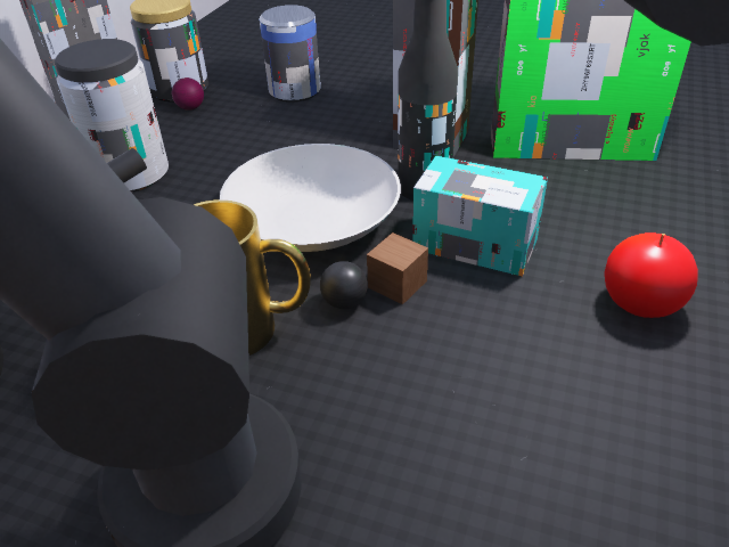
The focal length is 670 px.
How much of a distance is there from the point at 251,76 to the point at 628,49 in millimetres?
539

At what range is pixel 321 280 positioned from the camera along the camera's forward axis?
0.594 m

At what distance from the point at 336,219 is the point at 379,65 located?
40.5 cm

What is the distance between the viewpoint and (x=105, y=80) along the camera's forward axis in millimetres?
683

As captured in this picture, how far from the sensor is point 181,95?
2.927ft

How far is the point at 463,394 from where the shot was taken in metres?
0.530

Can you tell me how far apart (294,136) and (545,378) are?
474mm

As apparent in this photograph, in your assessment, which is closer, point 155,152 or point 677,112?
point 155,152

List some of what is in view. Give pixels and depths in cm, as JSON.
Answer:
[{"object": "box", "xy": [478, 213], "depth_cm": 61.2}, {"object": "can", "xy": [291, 52], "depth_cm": 88.2}, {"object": "ball", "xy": [343, 285], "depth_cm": 58.1}, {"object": "jar", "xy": [168, 45], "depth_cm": 88.6}]

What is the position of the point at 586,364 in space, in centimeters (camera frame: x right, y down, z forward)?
(18.2, 7.5, 55.1)

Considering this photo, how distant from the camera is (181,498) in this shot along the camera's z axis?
0.407 meters

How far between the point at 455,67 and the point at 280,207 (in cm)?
23.4

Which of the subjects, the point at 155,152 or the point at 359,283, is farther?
the point at 155,152

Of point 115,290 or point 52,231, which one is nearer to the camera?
point 52,231

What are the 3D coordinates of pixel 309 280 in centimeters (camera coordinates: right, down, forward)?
(-4.6, 0.6, 55.2)

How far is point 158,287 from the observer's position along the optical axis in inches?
12.65

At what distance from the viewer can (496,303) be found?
609 millimetres

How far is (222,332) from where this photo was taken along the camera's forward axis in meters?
0.327
